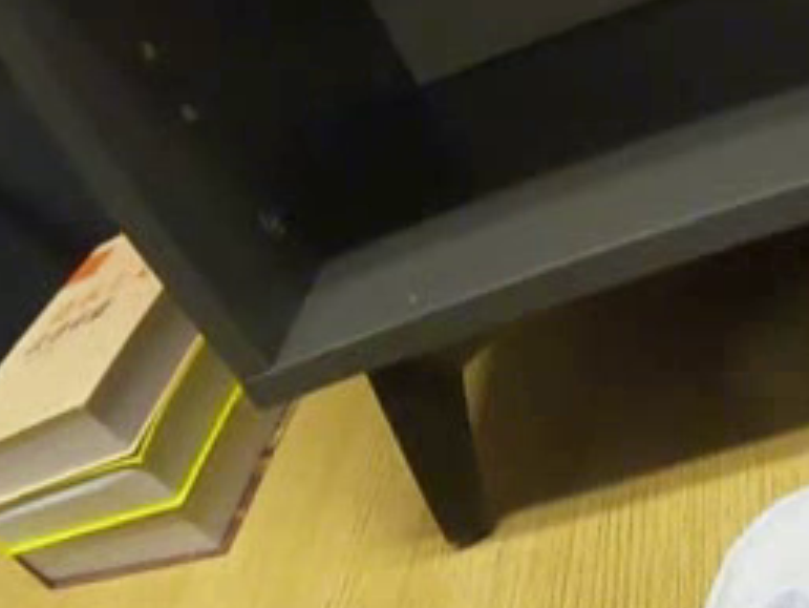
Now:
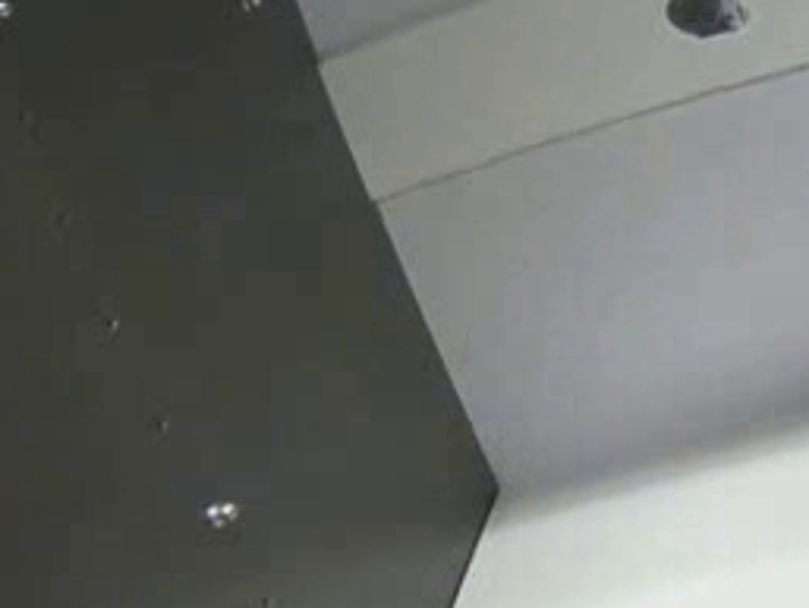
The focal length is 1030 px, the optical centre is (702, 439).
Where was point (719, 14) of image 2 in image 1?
out of view
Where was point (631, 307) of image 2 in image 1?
out of view
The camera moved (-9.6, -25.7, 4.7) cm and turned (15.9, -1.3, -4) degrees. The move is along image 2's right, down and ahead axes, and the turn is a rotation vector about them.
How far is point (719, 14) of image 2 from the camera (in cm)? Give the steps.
Match in image 1: out of view, so can't triangulate
Depth by eye ≈ 38.0 cm
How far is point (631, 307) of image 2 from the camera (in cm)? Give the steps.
Match in image 1: out of view, so can't triangulate
Depth by eye ≈ 43.6 cm
